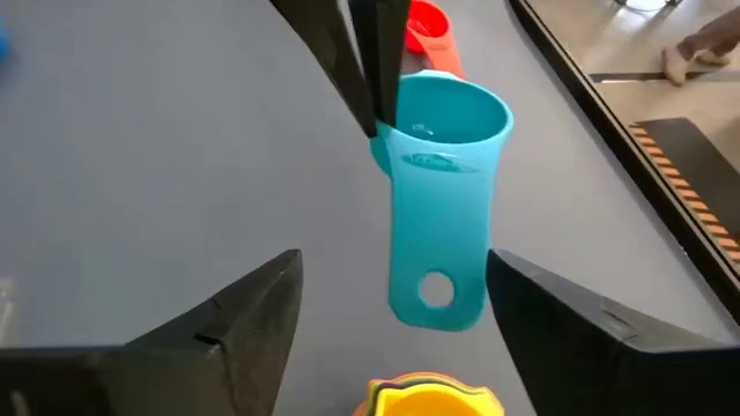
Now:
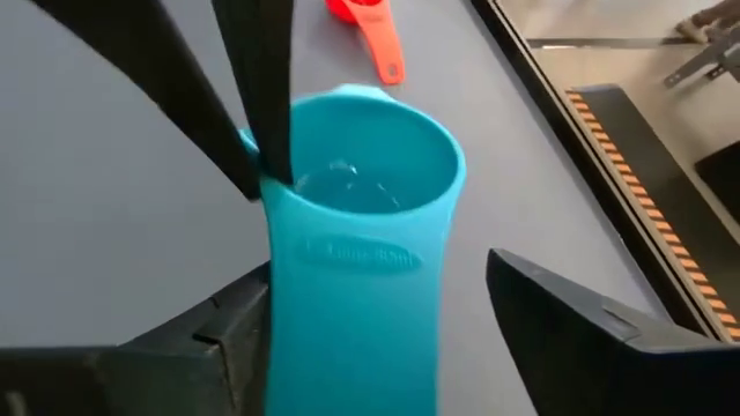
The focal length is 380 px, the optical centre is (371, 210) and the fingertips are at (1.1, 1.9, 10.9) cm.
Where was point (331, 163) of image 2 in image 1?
[414, 125]
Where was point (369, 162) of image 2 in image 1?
[442, 124]
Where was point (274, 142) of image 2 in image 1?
[387, 99]
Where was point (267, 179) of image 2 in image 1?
[380, 122]
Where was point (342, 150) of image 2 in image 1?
[423, 116]
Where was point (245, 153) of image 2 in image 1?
[367, 105]
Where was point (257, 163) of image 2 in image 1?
[373, 114]
